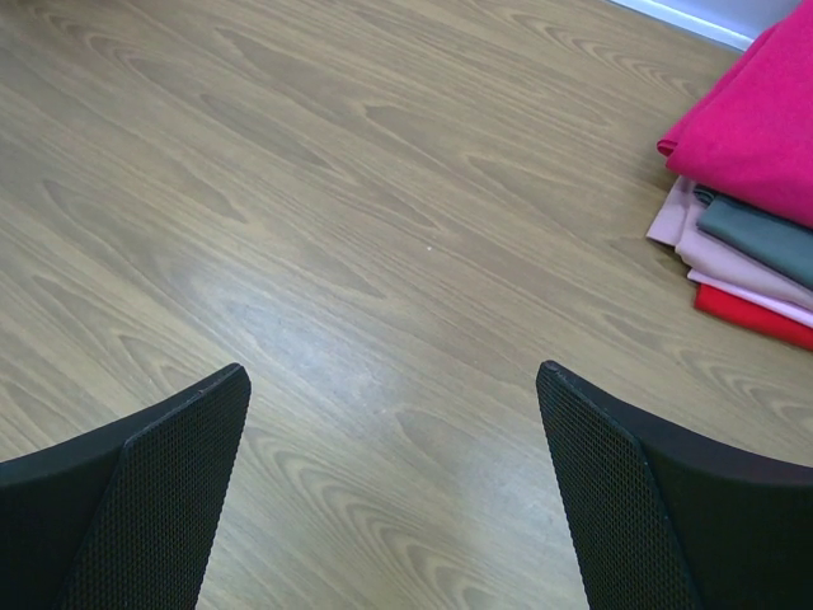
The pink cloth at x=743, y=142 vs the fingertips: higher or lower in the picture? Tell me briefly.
In the picture, the pink cloth at x=743, y=142 appears higher than the fingertips.
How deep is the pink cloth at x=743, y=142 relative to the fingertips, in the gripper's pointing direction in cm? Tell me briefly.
The gripper's remaining advance to be level with the pink cloth at x=743, y=142 is 20.9 centimeters.
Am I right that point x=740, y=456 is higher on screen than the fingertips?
No.
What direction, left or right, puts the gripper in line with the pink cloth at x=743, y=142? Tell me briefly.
Aligning the TCP with the pink cloth at x=743, y=142 requires a shift to the right.
